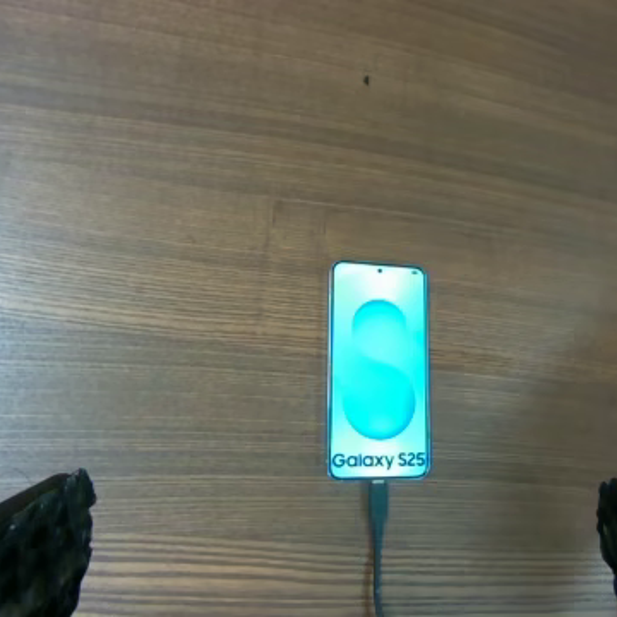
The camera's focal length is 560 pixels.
Is the phone sitting left or right of the fingertips? -> The phone? right.
